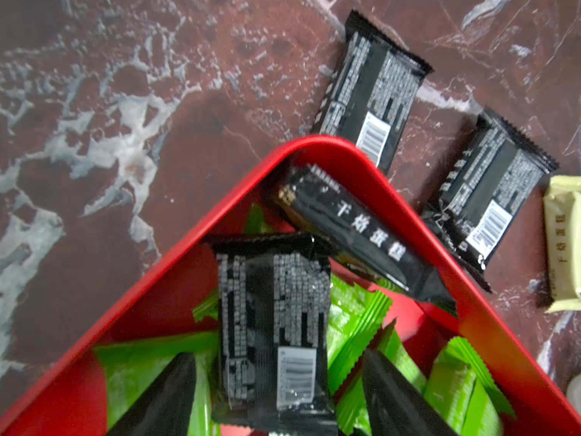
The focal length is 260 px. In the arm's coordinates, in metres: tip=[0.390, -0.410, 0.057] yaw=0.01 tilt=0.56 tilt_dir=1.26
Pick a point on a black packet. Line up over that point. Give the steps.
Black packet: at (270, 305)
Going straight down, the gripper lands at: (276, 358)
Error right in the picture ≈ -0.004 m
Error up in the picture ≈ 0.019 m
Picture right, in the arm's axes = (cos(yaw), sin(yaw)) = (cos(0.01), sin(0.01)) = (1.000, 0.010)
Picture up, in the arm's axes = (-sin(yaw), cos(yaw)) = (-0.010, 1.000)
Move = error right · picture right + error up · picture up = -0.004 · (1.000, 0.010) + 0.019 · (-0.010, 1.000) = (-0.004, 0.019) m
New position = tip + move = (0.390, -0.410) + (-0.004, 0.019) = (0.386, -0.391) m
Length of the move = √((-0.004)² + 0.019²) = 0.019 m
Lined up before moving (within 0.02 m)? 0.019 < 0.02, so yes
